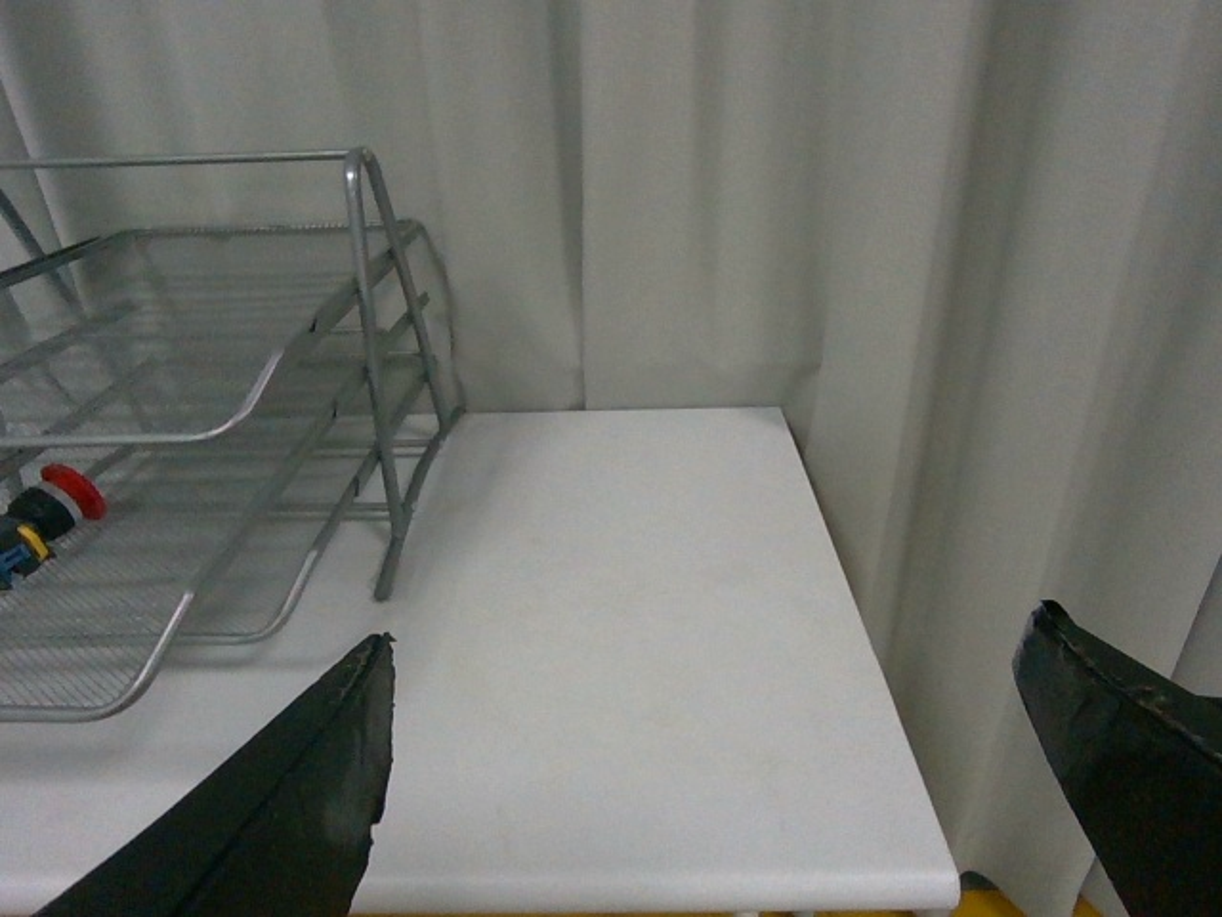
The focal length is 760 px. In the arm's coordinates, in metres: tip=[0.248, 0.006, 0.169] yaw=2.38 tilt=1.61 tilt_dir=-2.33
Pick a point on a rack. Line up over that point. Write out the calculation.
Rack: pixel (285, 363)
Spot straight below the gripper: below the image
Error right in the image ≈ -0.180 m
Error up in the image ≈ 0.294 m
Image right, in the arm's axes = (cos(yaw), sin(yaw)) = (cos(2.38), sin(2.38)) = (-0.724, 0.690)
Image up, in the arm's axes = (-sin(yaw), cos(yaw)) = (-0.690, -0.724)
Move = error right × image right + error up × image up = -0.180 × (-0.724, 0.690) + 0.294 × (-0.690, -0.724) = (-0.073, -0.337) m
New position = tip + move = (0.248, 0.006) + (-0.073, -0.337) = (0.175, -0.331) m
Length of the move = √((-0.073)² + (-0.337)²) = 0.345 m
Already lined up (within 0.02 m)? 0.345 ≥ 0.02, so no
